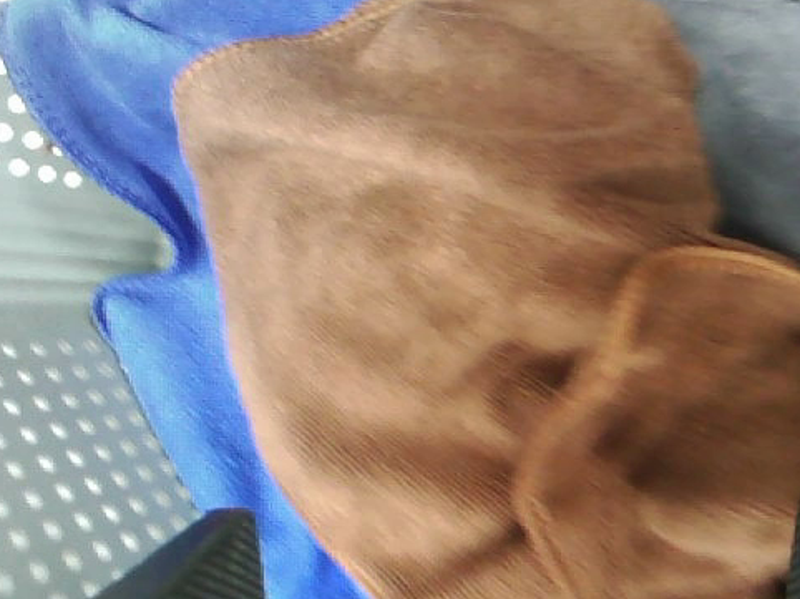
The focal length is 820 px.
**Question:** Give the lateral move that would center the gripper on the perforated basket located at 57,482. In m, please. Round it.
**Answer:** left 0.13 metres

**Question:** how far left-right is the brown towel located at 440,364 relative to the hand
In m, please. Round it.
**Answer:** left 0.02 metres

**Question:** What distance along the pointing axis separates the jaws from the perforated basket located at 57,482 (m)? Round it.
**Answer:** 0.11 metres

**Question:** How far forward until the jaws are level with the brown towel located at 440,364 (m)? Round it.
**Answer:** 0.09 metres

